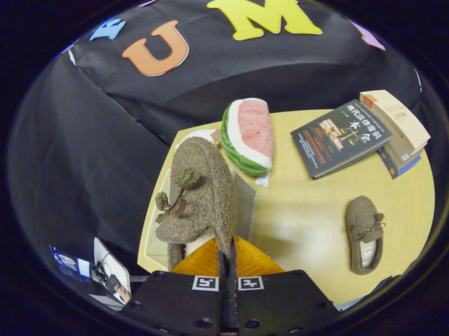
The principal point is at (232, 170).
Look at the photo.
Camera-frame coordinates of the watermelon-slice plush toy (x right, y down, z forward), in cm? 4.0, -12.1, 37.6
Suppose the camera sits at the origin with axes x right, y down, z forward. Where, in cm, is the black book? 30.3, -11.2, 29.9
